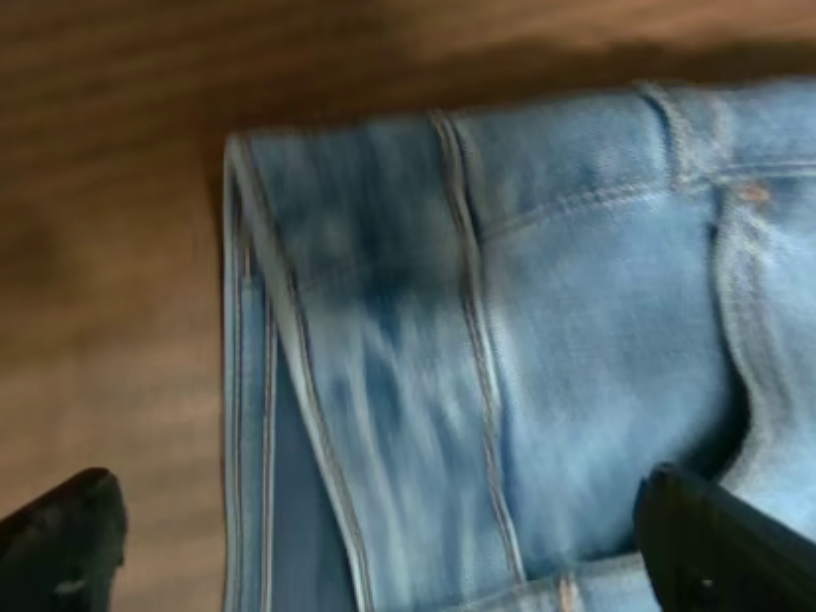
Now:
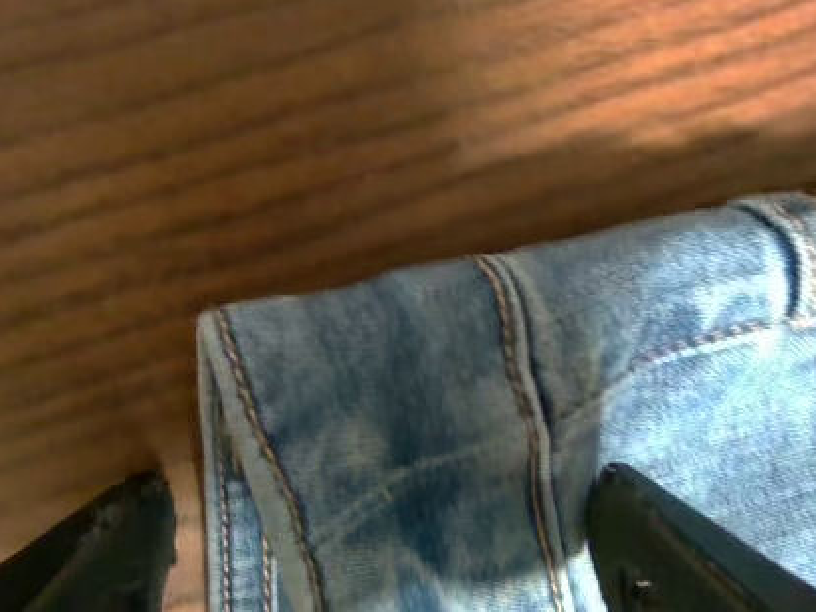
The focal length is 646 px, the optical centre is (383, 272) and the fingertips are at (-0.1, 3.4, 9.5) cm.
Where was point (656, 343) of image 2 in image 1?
[566, 193]
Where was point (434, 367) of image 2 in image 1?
[395, 195]
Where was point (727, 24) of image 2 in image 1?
out of view
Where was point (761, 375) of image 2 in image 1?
[654, 229]
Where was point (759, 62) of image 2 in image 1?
out of view
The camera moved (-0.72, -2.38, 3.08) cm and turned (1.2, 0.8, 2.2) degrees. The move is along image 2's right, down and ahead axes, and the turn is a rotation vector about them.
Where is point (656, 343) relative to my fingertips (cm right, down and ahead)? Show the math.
Same point in image 1: (566, 193)
Lens distortion: small
With the camera's turn undone = (566, 193) rotated by (-1.2, -0.8, -2.2) degrees = (553, 200)
Parallax in y = 200 - 343 = -143 px
Pixels from centre = 200 - 272 = -72 px
Depth = (focal length * move down - pixels from centre * move ahead) / parallax = (646 * (-2.38) - (-72) * 3.08) / (-143) = (-1537.48 - (-221.76)) / (-143) = -1315.72 / (-143) = 9.2 cm
Right of the camera = (x - centre x) * depth / focal length = (656 - 383) * 9.2 / 646 = 3.9 cm
Down from the camera = (y - centre y) * depth / focal length = (343 - 272) * 9.2 / 646 = 1.0 cm
From the fingertips = (right, down, depth) - fingertips = (3.9, 1.0, 9.2) - (-0.1, 3.4, 9.5) = (4.0, -2.4, -0.3) cm
Would closing now pinch that exact spot? no
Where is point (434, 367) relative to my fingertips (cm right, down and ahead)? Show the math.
Same point in image 1: (395, 195)
Lens distortion: small
With the camera's turn undone = (395, 195) rotated by (-1.2, -0.8, -2.2) degrees = (383, 208)
Parallax in y = 208 - 367 = -159 px
Pixels from centre = 208 - 272 = -64 px
Depth = (focal length * move down - pixels from centre * move ahead) / parallax = (646 * (-2.38) - (-64) * 3.08) / (-159) = (-1537.48 - (-197.12)) / (-159) = -1340.36 / (-159) = 8.4 cm
Right of the camera = (x - centre x) * depth / focal length = (434 - 383) * 8.4 / 646 = 0.7 cm
Down from the camera = (y - centre y) * depth / focal length = (367 - 272) * 8.4 / 646 = 1.2 cm
From the fingertips = (right, down, depth) - fingertips = (0.7, 1.2, 8.4) - (-0.1, 3.4, 9.5) = (0.8, -2.2, -1.1) cm
Would closing now pinch that exact spot? no
